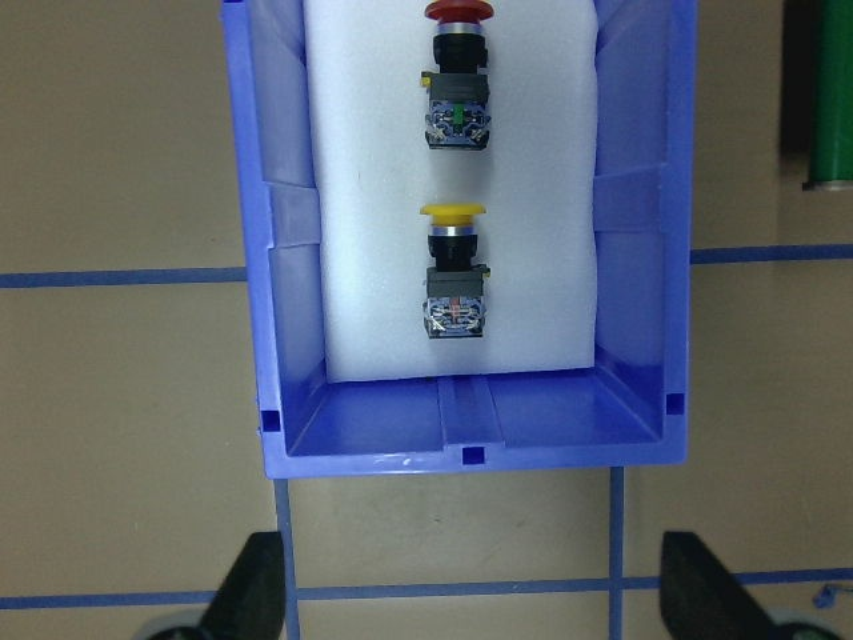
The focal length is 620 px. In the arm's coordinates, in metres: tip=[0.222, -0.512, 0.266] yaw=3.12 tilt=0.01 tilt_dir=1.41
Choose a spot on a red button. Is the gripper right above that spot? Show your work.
Red button: at (456, 82)
Going straight down, the gripper lands at: (452, 366)
Error right in the image ~ 0.003 m
Error up in the image ~ 0.167 m
Image right, in the arm's axes = (cos(yaw), sin(yaw)) = (cos(3.12), sin(3.12)) = (-1.000, 0.022)
Image up, in the arm's axes = (-sin(yaw), cos(yaw)) = (-0.022, -1.000)
Move = error right * image right + error up * image up = 0.003 * (-1.000, 0.022) + 0.167 * (-0.022, -1.000) = (-0.007, -0.167) m
Target = tip + move = (0.222, -0.512) + (-0.007, -0.167) = (0.215, -0.679) m
Length of the move = sqrt((-0.007)**2 + (-0.167)**2) = 0.167 m
Lined up (within 0.02 m)? 0.167 >= 0.02, so no
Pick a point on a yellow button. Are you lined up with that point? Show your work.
Yellow button: at (453, 272)
Going straight down, the gripper lands at: (452, 366)
Error right in the image ~ 0.001 m
Error up in the image ~ 0.062 m
Image right, in the arm's axes = (cos(yaw), sin(yaw)) = (cos(3.12), sin(3.12)) = (-1.000, 0.022)
Image up, in the arm's axes = (-sin(yaw), cos(yaw)) = (-0.022, -1.000)
Move = error right * image right + error up * image up = 0.001 * (-1.000, 0.022) + 0.062 * (-0.022, -1.000) = (-0.002, -0.062) m
Target = tip + move = (0.222, -0.512) + (-0.002, -0.062) = (0.220, -0.574) m
Length of the move = sqrt((-0.002)**2 + (-0.062)**2) = 0.062 m
Lined up (within 0.02 m)? 0.062 >= 0.02, so no
